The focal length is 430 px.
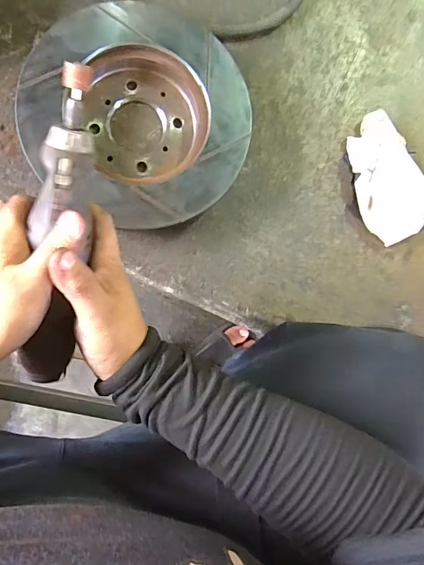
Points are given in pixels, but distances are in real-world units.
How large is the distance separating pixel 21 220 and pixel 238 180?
317 mm

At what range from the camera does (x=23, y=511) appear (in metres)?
0.222

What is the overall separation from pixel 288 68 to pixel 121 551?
21.72 inches

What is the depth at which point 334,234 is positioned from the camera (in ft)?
1.835

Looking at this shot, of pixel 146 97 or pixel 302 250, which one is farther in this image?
pixel 302 250

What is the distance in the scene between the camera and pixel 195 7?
0.524 metres

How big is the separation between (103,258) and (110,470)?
18.3 centimetres

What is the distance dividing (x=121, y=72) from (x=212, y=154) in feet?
0.504

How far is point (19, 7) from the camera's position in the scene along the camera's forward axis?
473mm

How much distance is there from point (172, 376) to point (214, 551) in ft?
0.343

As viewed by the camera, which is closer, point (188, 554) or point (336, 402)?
point (188, 554)

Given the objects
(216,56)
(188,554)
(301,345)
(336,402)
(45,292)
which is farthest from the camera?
(216,56)

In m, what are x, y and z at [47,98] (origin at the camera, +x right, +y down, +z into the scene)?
(-0.180, -0.201, 0.441)

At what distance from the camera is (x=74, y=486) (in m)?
0.349

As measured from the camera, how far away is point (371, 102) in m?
0.577

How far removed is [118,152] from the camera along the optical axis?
1.616 ft

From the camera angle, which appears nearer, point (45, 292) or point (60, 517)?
point (60, 517)

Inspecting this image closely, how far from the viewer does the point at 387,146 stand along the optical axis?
1.776 feet

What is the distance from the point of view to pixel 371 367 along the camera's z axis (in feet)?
1.255

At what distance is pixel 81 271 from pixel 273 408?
6.21 inches

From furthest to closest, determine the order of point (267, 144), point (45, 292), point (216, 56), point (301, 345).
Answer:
point (267, 144), point (216, 56), point (301, 345), point (45, 292)

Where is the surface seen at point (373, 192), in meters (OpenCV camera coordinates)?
(0.203, -0.117, 0.553)

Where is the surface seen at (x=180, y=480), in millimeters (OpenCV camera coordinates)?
(-26, 157, 348)
